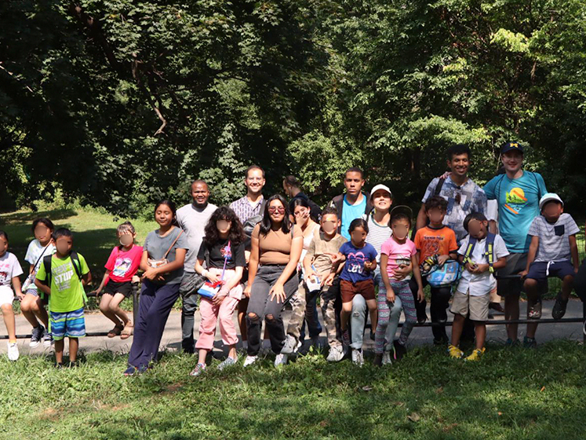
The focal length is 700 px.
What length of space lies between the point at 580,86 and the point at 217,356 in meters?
20.7

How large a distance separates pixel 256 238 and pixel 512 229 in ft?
9.27

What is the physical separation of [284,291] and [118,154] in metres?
12.1

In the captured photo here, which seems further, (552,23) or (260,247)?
(552,23)

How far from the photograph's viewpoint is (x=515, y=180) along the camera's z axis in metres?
7.67

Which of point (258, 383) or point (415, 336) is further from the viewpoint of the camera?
point (415, 336)

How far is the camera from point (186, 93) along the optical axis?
18531 millimetres

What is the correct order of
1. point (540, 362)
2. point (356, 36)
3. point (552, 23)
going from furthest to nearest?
point (356, 36) > point (552, 23) > point (540, 362)

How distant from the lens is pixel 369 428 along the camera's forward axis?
5505 millimetres

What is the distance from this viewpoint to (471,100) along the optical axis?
27.4 meters

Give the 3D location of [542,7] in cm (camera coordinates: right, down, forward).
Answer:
(976, -832, 2705)

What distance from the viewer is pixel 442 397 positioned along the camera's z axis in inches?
238

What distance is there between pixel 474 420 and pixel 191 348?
155 inches

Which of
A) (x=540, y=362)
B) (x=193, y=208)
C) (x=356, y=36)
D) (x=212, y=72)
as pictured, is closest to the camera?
(x=540, y=362)

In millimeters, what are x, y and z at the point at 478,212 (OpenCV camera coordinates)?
(1970, -79, 7394)

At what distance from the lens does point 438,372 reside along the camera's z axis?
22.2 ft

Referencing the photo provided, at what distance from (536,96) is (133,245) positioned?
25.8 m

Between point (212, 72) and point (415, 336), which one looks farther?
point (212, 72)

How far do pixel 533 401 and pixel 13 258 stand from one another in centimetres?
619

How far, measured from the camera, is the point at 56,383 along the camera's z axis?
24.2 feet

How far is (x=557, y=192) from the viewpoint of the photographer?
3000 cm

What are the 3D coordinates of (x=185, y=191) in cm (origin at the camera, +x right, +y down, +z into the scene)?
(-267, -71, 1776)

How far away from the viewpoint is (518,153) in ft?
25.0
